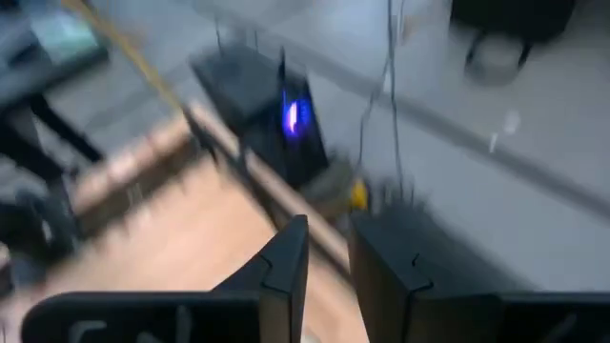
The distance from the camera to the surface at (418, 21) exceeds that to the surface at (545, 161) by 0.84 meters.
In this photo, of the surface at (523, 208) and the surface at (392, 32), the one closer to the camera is the surface at (523, 208).
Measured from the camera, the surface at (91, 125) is 2.00 meters away.
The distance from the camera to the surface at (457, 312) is 0.05 meters.
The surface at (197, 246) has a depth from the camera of 0.48 meters.
